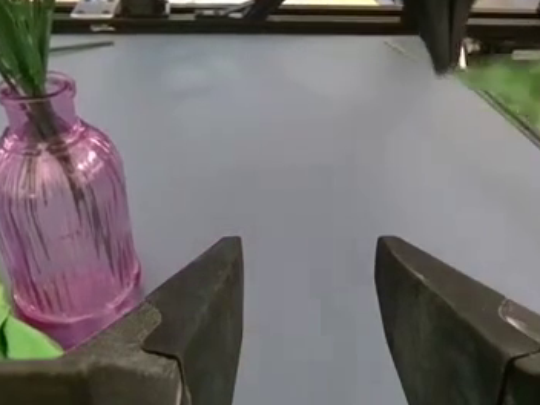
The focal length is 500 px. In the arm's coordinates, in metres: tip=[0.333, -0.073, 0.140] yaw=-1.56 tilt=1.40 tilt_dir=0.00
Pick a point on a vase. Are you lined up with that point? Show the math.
Vase: pixel (59, 226)
Spot straight below the gripper: below the image
Gap right in the image ~ -0.094 m
Gap up in the image ~ 0.085 m
Image right, in the arm's axes = (cos(yaw), sin(yaw)) = (cos(-1.56), sin(-1.56)) = (0.011, -1.000)
Image up, in the arm's axes = (-sin(yaw), cos(yaw)) = (1.000, 0.011)
Move = gap right * image right + gap up * image up = -0.094 * (0.011, -1.000) + 0.085 * (1.000, 0.011) = (0.084, 0.095) m
Goal = tip + move = (0.333, -0.073) + (0.084, 0.095) = (0.417, 0.022) m
Distance to move = sqrt(0.084**2 + 0.095**2) = 0.127 m
Lined up (within 0.02 m)? 0.127 >= 0.02, so no
